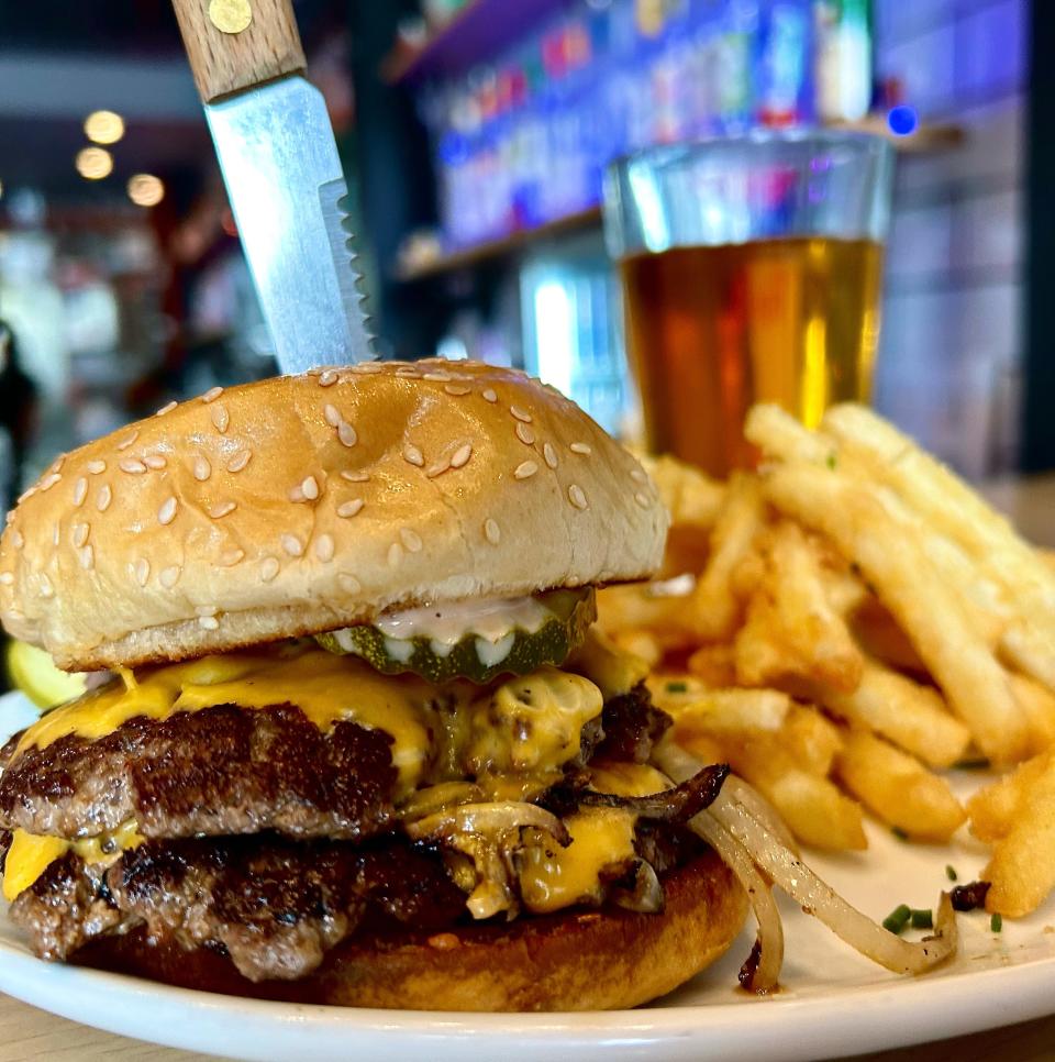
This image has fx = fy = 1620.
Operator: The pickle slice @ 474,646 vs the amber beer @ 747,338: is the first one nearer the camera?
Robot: yes
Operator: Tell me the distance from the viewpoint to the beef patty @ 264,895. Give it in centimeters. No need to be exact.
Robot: 25
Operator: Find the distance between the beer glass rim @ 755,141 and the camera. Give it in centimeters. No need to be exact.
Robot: 47
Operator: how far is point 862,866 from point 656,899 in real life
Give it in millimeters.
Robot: 71
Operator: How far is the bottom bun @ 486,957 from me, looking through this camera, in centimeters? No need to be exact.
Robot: 25
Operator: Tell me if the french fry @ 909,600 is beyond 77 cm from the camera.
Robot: no
